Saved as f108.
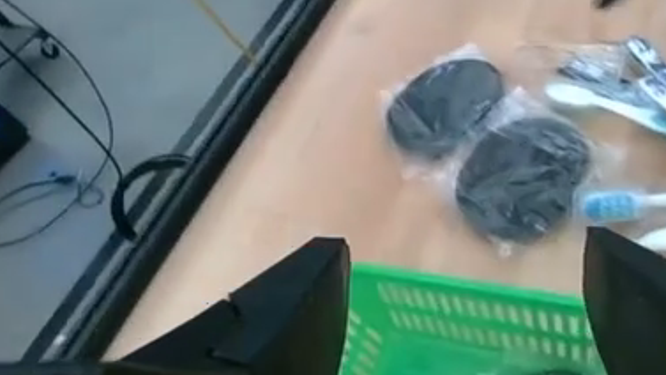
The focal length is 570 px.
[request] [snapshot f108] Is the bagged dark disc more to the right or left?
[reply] right
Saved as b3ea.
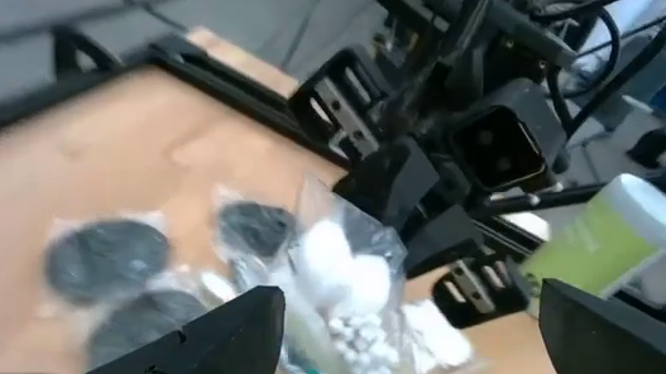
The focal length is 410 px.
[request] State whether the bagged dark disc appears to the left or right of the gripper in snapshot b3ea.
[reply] left
